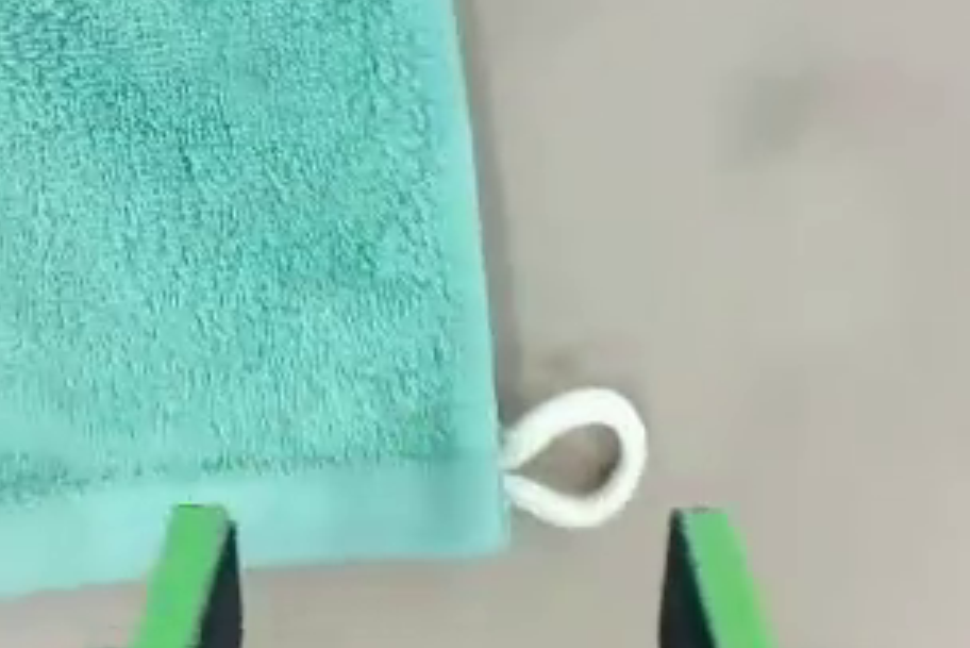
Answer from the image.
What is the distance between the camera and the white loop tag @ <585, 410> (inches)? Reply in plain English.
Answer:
The z-distance from the camera to the white loop tag @ <585, 410> is 8.4 inches.
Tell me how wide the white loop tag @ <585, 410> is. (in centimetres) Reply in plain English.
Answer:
In reality, the white loop tag @ <585, 410> is 2.8 centimetres wide.
